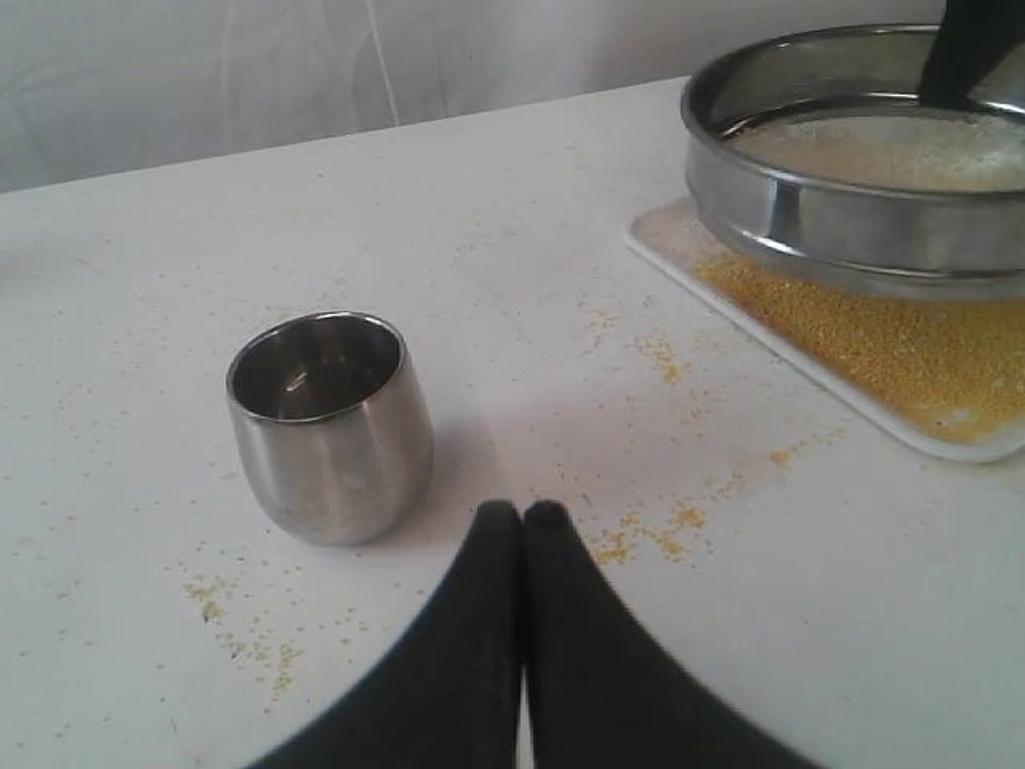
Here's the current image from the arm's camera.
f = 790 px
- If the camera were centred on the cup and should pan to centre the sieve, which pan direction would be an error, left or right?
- Left.
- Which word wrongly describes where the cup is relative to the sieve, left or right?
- Right.
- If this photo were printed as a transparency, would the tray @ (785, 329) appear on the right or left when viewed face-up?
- Right.
